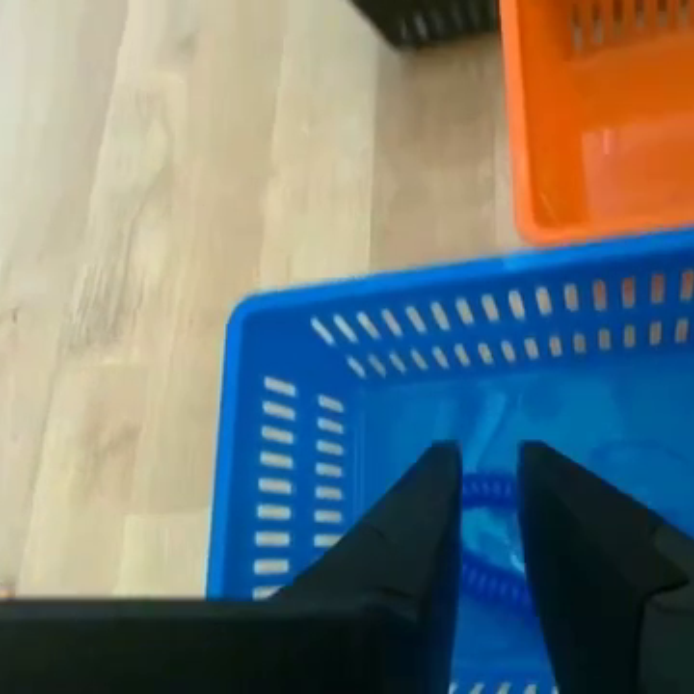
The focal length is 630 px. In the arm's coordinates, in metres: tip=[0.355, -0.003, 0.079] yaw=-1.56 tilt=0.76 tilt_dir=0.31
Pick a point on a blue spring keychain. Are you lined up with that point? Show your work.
Blue spring keychain: pixel (488, 490)
Where the gripper would land if lowered vertically: (536, 518)
Error right in the picture ≈ -0.014 m
Error up in the picture ≈ 0.008 m
Picture right, in the arm's axes = (cos(yaw), sin(yaw)) = (cos(-1.56), sin(-1.56)) = (0.011, -1.000)
Picture up, in the arm's axes = (-sin(yaw), cos(yaw)) = (1.000, 0.011)
Move = error right · picture right + error up · picture up = -0.014 · (0.011, -1.000) + 0.008 · (1.000, 0.011) = (0.008, 0.014) m
Goal = tip + move = (0.355, -0.003) + (0.008, 0.014) = (0.363, 0.011) m
Distance to move = √(0.008² + 0.014²) = 0.016 m
Lined up (within 0.02 m)? 0.016 < 0.02, so yes
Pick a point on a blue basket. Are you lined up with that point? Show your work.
Blue basket: pixel (272, 417)
Where the gripper would land if lowered vertically: (536, 518)
Error right in the picture ≈ -0.067 m
Error up in the picture ≈ 0.025 m
Picture right, in the arm's axes = (cos(yaw), sin(yaw)) = (cos(-1.56), sin(-1.56)) = (0.011, -1.000)
Picture up, in the arm's axes = (-sin(yaw), cos(yaw)) = (1.000, 0.011)
Move = error right · picture right + error up · picture up = -0.067 · (0.011, -1.000) + 0.025 · (1.000, 0.011) = (0.024, 0.067) m
Goal = tip + move = (0.355, -0.003) + (0.024, 0.067) = (0.379, 0.064) m
Distance to move = √(0.024² + 0.067²) = 0.071 m
Lined up (within 0.02 m)? 0.071 ≥ 0.02, so no
